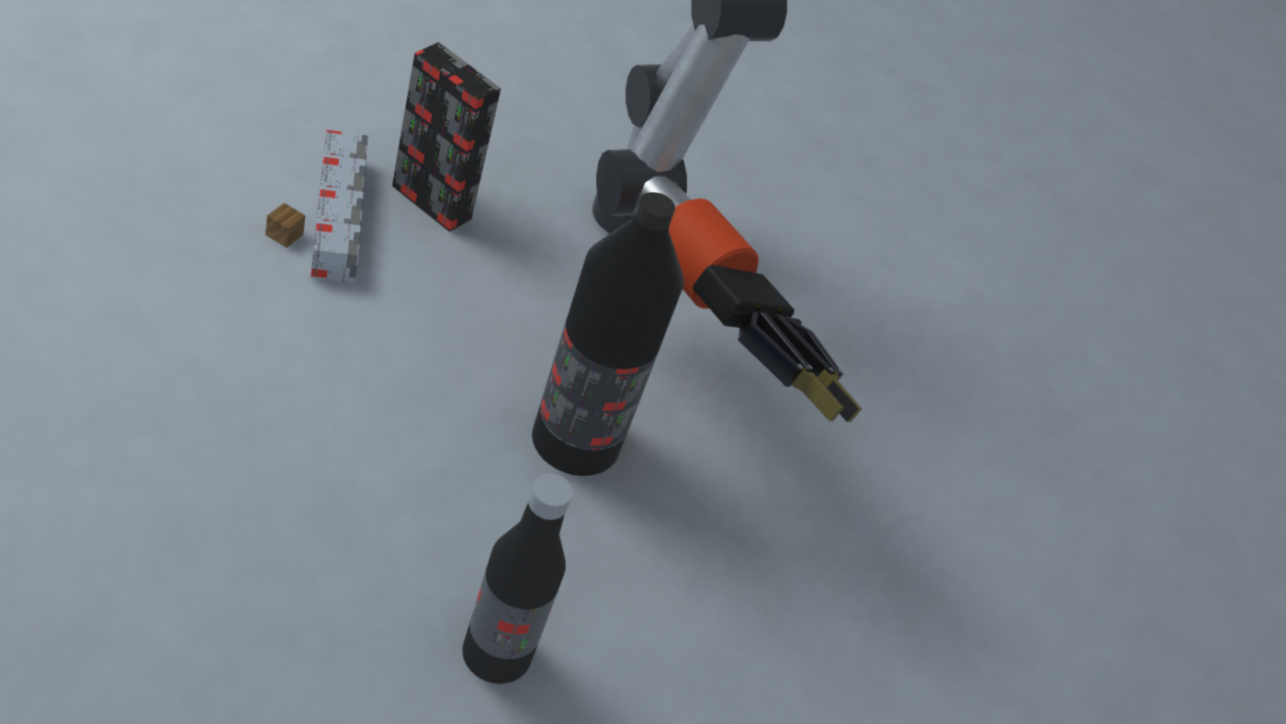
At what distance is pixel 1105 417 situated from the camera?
165.2 cm

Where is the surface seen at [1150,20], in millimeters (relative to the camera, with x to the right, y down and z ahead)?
(790, -531, 2300)

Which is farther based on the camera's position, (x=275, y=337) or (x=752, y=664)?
(x=275, y=337)

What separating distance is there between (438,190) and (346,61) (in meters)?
0.278

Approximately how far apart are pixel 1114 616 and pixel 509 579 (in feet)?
2.161

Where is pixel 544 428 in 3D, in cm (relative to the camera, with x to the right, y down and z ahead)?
(-9.3, 6.3, 139.0)

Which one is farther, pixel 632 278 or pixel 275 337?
pixel 275 337

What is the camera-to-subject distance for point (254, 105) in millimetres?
1645

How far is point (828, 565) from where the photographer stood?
55.52 inches

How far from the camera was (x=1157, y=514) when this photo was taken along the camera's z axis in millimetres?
1570

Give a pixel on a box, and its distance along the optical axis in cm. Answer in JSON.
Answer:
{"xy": [340, 207], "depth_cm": 151.2}

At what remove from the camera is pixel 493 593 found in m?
1.156

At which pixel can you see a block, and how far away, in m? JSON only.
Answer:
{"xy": [285, 225], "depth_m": 1.493}

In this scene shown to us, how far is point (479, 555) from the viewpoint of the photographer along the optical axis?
1.318 meters

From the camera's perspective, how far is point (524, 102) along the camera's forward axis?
5.805 ft

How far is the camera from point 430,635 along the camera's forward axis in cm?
125.1

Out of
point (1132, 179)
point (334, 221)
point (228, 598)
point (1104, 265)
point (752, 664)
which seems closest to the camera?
point (228, 598)

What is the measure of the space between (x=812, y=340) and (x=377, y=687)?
0.489m

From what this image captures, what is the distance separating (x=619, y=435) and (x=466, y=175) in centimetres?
34.4
